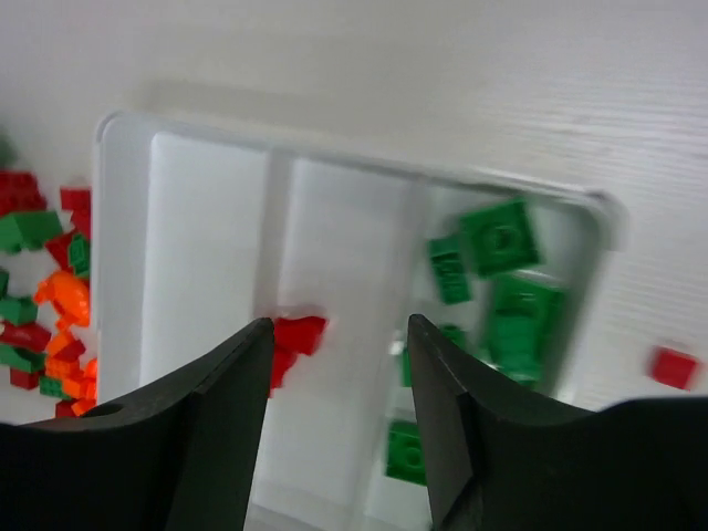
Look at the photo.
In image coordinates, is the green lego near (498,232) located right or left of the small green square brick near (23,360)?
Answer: right
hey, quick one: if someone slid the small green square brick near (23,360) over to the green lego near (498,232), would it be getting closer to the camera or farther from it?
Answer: closer
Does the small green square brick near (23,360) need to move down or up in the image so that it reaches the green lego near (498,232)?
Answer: up
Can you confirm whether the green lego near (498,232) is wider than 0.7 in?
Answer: Yes.
